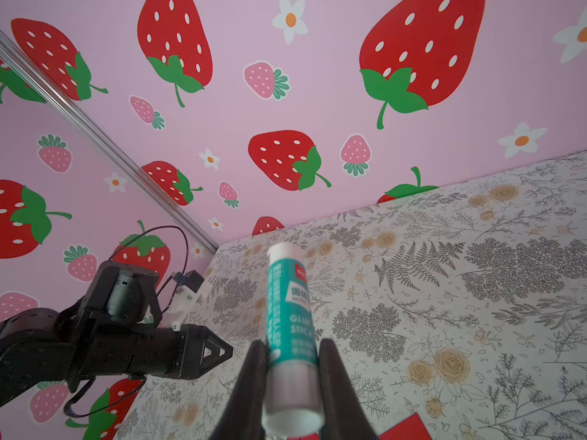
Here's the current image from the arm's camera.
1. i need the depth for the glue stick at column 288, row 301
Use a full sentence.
Measured from the camera, the glue stick at column 288, row 301 is 10.1 centimetres away.
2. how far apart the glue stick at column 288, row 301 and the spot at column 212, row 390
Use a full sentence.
From the glue stick at column 288, row 301 to the spot at column 212, row 390 it is 52.3 centimetres.
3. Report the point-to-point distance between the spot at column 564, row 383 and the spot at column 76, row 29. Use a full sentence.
As the crow flies, the spot at column 564, row 383 to the spot at column 76, row 29 is 96.8 centimetres.
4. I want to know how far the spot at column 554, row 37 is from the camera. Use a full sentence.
The spot at column 554, row 37 lies at roughly 33.2 centimetres from the camera.
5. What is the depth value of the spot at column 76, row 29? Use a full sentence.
From where the picture was taken, the spot at column 76, row 29 is about 52.4 centimetres away.
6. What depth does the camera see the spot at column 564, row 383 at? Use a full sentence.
The depth of the spot at column 564, row 383 is 25.9 centimetres.
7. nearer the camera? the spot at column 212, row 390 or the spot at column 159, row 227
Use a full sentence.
In this photo, of the spot at column 212, row 390 and the spot at column 159, row 227, the one closer to the camera is the spot at column 212, row 390.
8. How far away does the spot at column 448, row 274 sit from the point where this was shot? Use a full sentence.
The spot at column 448, row 274 lies at roughly 39.5 centimetres from the camera.
